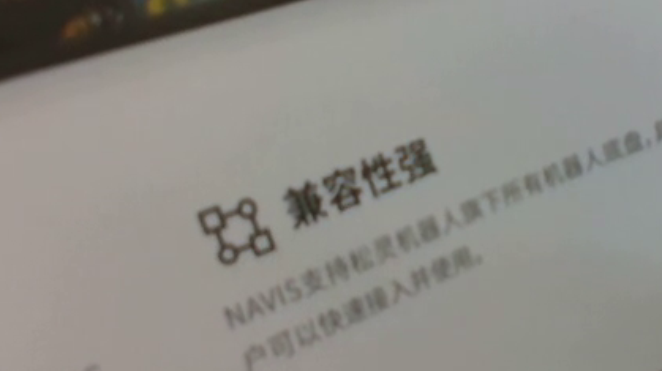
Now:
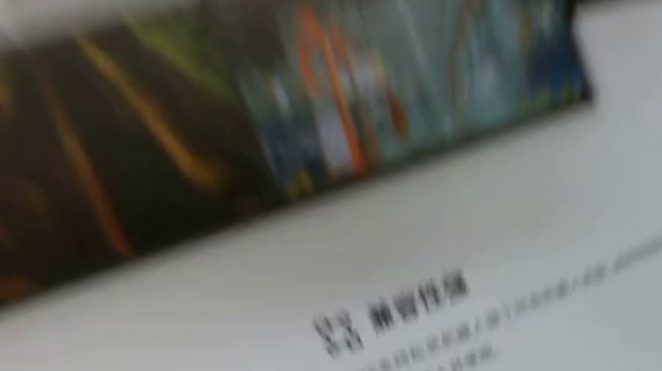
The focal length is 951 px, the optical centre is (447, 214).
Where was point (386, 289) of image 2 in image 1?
[311, 165]
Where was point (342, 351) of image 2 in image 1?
[243, 259]
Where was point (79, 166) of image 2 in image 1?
out of view
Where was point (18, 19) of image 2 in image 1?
out of view
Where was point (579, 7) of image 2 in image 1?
out of view
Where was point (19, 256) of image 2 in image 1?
out of view
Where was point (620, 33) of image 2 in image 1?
out of view
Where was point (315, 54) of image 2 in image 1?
out of view
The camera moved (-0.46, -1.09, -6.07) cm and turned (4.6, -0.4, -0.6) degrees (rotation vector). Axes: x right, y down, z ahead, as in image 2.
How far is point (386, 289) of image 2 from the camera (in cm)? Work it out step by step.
Match in image 1: (311, 165)
Lens distortion: small
Corrected for the turn = (311, 165) rotated by (-4.6, 0.4, 0.6) degrees = (318, 240)
Parallax in x = 318 - 386 = -68 px
Pixels from centre = 318 - 447 = -129 px
Depth = (focal length * move right - pixels from centre * move ahead) / parallax = (951 * (-0.46) - (-129) * (-6.07)) / (-68) = (-437.46 - 783.03) / (-68) = -1220.49 / (-68) = 17.9 cm
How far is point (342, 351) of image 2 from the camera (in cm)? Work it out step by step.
Match in image 1: (243, 259)
Lens distortion: small
Corrected for the turn = (243, 259) rotated by (-4.6, 0.4, 0.6) degrees = (248, 334)
Parallax in x = 248 - 342 = -94 px
Pixels from centre = 248 - 447 = -199 px
Depth = (focal length * move right - pixels from centre * move ahead) / parallax = (951 * (-0.46) - (-199) * (-6.07)) / (-94) = (-437.46 - 1207.93) / (-94) = -1645.39 / (-94) = 17.5 cm
